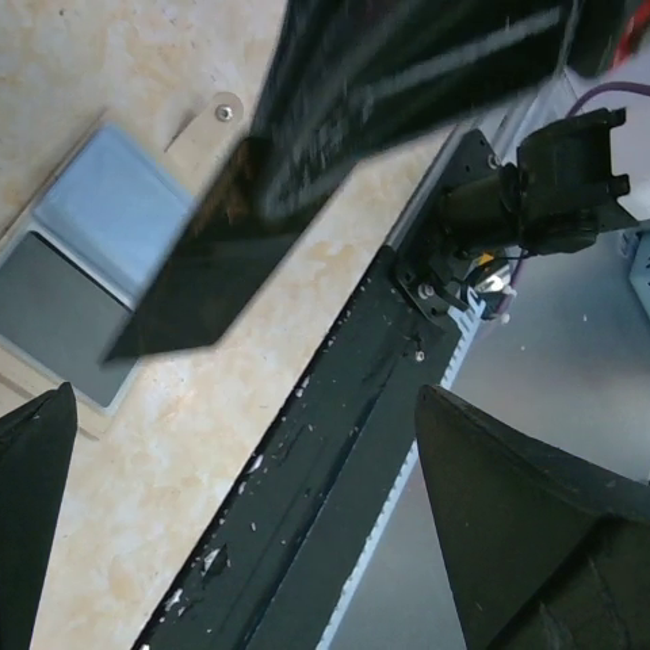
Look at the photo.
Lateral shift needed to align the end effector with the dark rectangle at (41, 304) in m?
left: 0.103 m
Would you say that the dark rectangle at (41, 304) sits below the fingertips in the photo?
no
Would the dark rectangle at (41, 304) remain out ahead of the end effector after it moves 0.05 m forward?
yes
